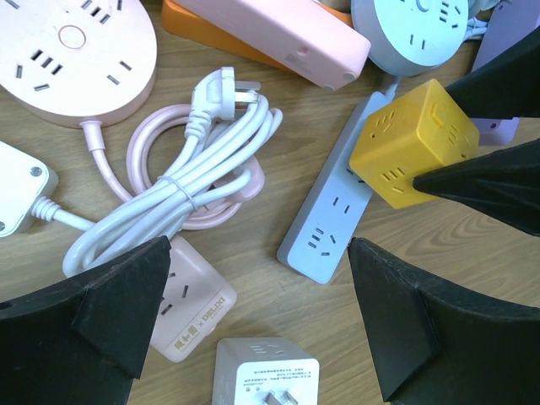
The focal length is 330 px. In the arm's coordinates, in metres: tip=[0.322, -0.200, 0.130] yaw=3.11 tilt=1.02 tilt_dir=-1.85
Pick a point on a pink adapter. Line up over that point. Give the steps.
Pink adapter: pixel (299, 34)
Spot straight below the gripper: (210, 240)
Gap right in the picture: about 0.041 m
Gap up in the picture: about 0.131 m
Picture right, in the arm's axes = (cos(yaw), sin(yaw)) = (cos(3.11), sin(3.11)) = (-1.000, 0.032)
Picture up, in the arm's axes = (-sin(yaw), cos(yaw)) = (-0.032, -1.000)
Move = gap right * picture right + gap up * picture up = 0.041 * (-1.000, 0.032) + 0.131 * (-0.032, -1.000) = (-0.045, -0.130) m
New position = tip + move = (0.322, -0.200) + (-0.045, -0.130) = (0.277, -0.330) m
Length of the move = sqrt((-0.045)^2 + (-0.130)^2) = 0.138 m
Lined up to begin with (within 0.02 m)? 0.138 >= 0.02, so no
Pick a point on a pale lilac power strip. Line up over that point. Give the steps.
Pale lilac power strip: pixel (516, 18)
Spot straight below the gripper: (210, 240)
Gap right in the picture: about 0.299 m
Gap up in the picture: about 0.220 m
Picture right, in the arm's axes = (cos(yaw), sin(yaw)) = (cos(3.11), sin(3.11)) = (-1.000, 0.032)
Picture up, in the arm's axes = (-sin(yaw), cos(yaw)) = (-0.032, -1.000)
Move = gap right * picture right + gap up * picture up = 0.299 * (-1.000, 0.032) + 0.220 * (-0.032, -1.000) = (-0.306, -0.210) m
New position = tip + move = (0.322, -0.200) + (-0.306, -0.210) = (0.016, -0.410) m
Length of the move = sqrt((-0.306)^2 + (-0.210)^2) = 0.371 m
Lined up to begin with (within 0.02 m)? 0.371 >= 0.02, so no
